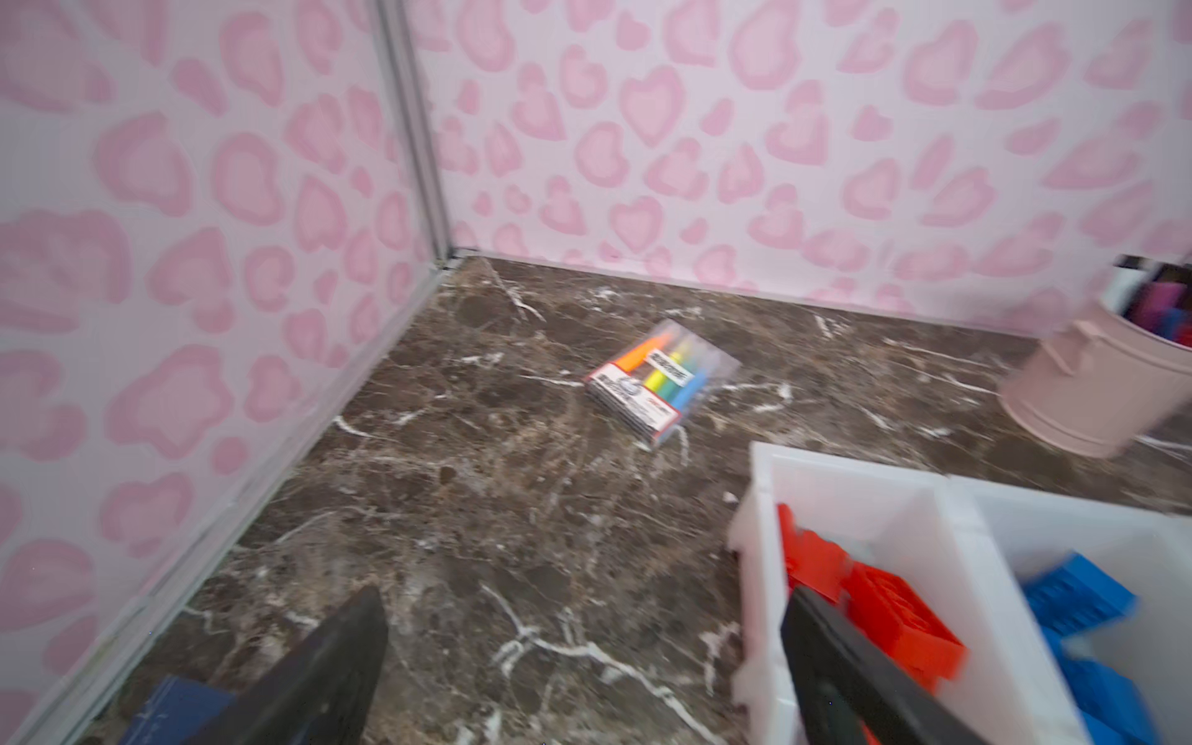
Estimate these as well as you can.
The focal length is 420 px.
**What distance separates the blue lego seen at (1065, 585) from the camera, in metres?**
0.259 metres

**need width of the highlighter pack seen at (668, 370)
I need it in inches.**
3.8 inches

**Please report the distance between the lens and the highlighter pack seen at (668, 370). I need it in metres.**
0.422 metres

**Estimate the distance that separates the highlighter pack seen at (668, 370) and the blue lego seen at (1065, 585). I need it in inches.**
11.6 inches

